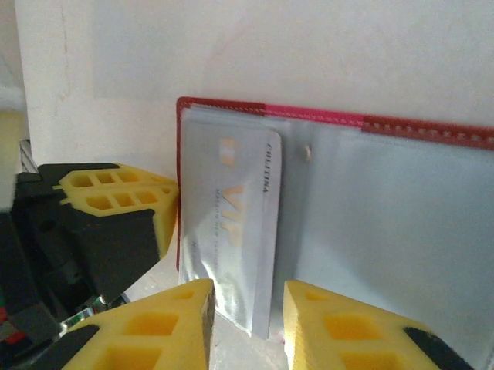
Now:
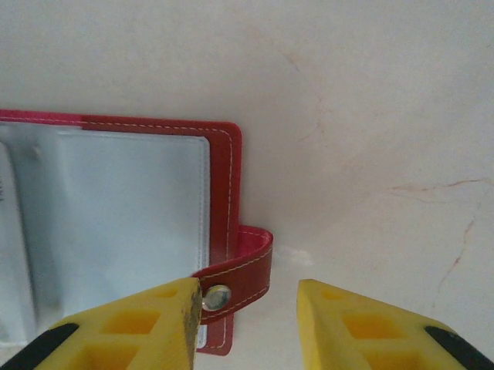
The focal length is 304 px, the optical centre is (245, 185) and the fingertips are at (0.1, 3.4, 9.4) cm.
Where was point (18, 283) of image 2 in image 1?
[262, 272]
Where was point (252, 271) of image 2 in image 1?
out of view
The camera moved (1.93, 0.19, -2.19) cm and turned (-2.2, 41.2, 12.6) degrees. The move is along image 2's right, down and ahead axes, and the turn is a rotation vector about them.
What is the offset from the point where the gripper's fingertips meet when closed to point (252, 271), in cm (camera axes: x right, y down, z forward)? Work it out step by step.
Match in image 1: out of view, so can't triangulate
Estimated depth ≈ 10.9 cm
Right of the camera = (x − centre x) × depth ÷ focal length = (252 − 245) × 10.9 ÷ 304 = 0.3 cm
Down from the camera = (y − centre y) × depth ÷ focal length = (271 − 185) × 10.9 ÷ 304 = 3.1 cm
Offset = (right, down, depth) − fingertips = (0.3, 3.1, 10.9) − (0.1, 3.4, 9.4) = (0.2, -0.3, 1.5) cm
Between the fingers? maybe
